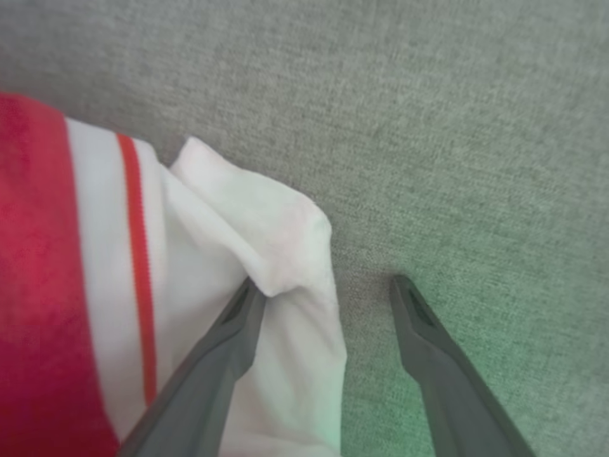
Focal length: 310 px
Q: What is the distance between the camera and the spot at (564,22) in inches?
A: Maybe 3.4 in.
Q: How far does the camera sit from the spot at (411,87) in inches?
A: The camera is 3.7 in from the spot at (411,87).
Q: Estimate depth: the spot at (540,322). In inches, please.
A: About 3.8 in.
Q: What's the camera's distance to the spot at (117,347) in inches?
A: Its depth is about 4.1 in.
